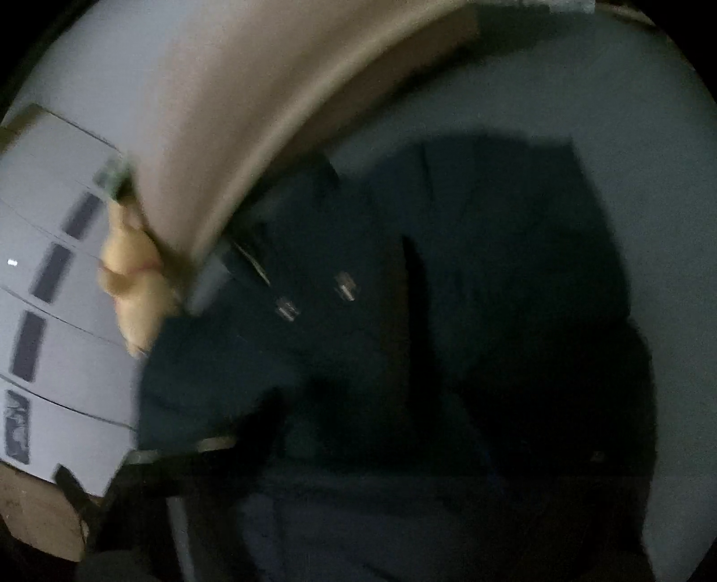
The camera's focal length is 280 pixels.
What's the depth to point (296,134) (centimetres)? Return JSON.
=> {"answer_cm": 34.1}
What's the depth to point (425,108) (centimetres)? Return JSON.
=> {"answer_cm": 24.5}
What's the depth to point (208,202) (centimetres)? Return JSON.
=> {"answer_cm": 41.3}
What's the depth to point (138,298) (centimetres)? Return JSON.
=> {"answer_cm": 39.4}
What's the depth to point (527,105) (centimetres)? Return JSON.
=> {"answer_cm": 16.1}
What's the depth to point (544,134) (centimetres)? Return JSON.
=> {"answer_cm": 14.6}
